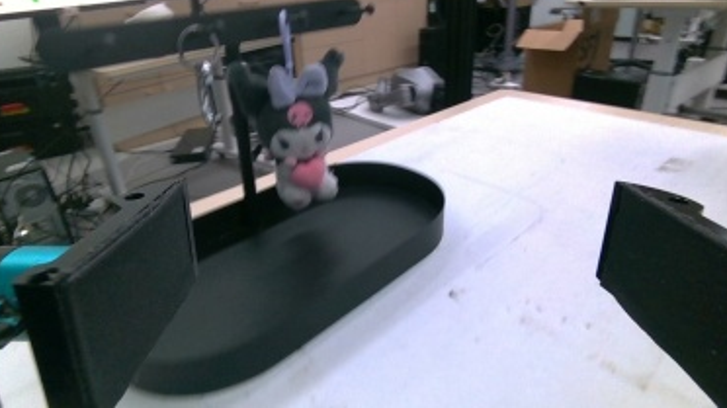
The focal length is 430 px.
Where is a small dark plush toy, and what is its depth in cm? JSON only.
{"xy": [282, 100], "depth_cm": 31.9}
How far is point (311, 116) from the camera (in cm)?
33.0
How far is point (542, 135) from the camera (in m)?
0.576
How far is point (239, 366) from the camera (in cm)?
24.2
